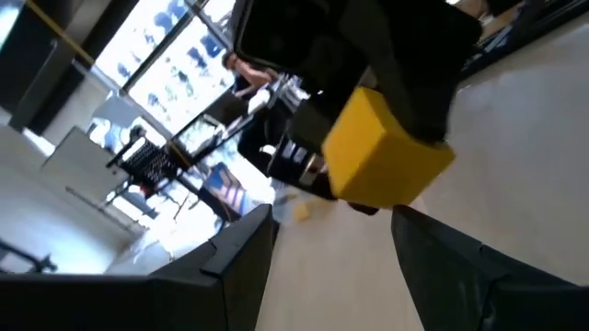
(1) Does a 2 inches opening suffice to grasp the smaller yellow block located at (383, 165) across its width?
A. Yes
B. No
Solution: A. Yes
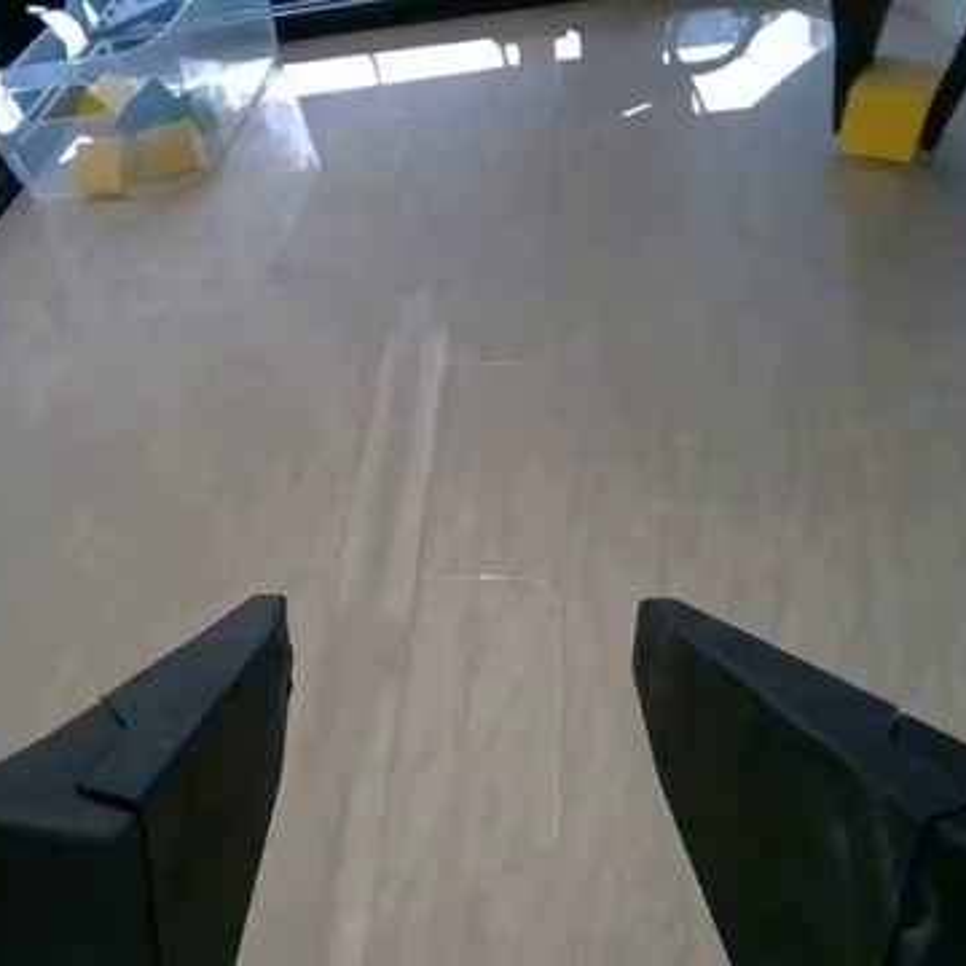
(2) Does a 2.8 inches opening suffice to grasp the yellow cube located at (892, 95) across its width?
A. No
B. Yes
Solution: B. Yes
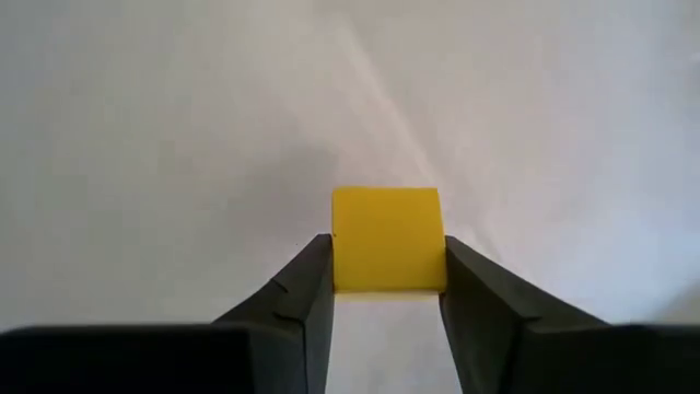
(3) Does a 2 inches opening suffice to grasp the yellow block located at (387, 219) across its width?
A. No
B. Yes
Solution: B. Yes
